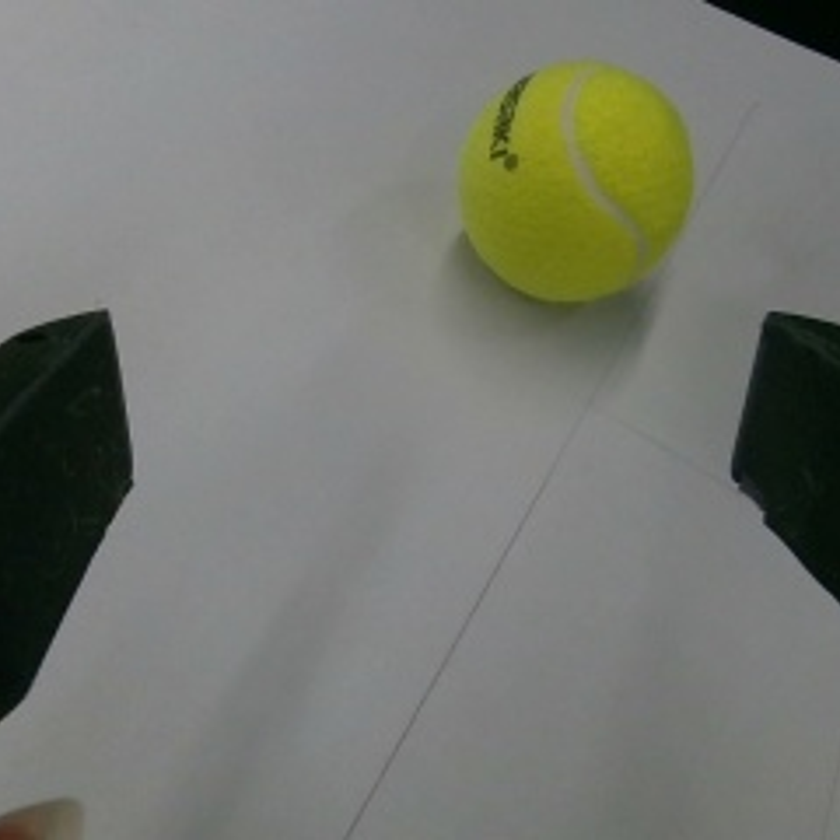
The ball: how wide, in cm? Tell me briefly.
I'd estimate 6.1 centimeters.
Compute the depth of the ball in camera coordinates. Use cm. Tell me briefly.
Looks like 19.1 centimeters.
